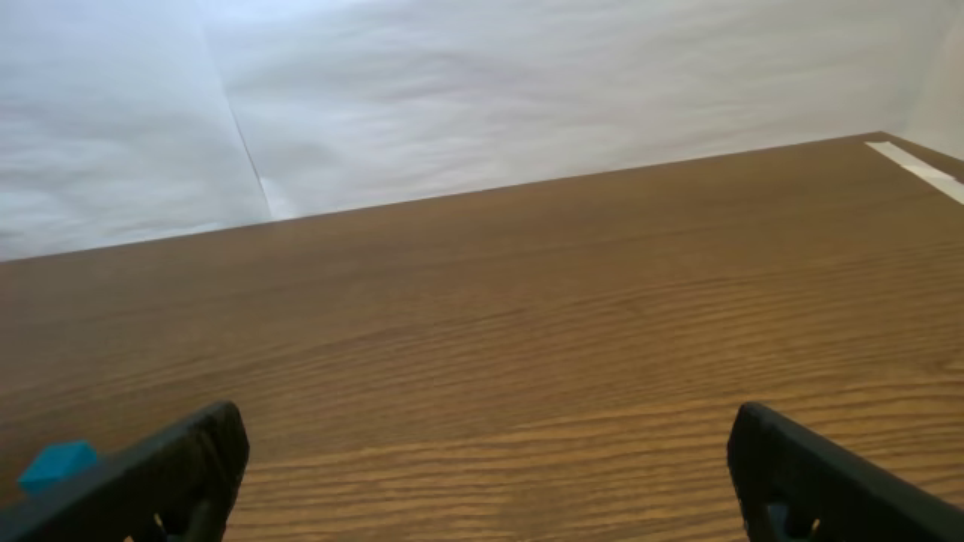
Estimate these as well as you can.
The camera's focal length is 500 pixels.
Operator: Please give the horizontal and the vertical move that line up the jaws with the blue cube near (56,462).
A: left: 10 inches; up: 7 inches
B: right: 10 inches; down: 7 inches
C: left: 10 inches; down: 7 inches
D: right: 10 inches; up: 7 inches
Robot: C
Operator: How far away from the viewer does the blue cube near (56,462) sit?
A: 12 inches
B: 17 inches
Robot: A
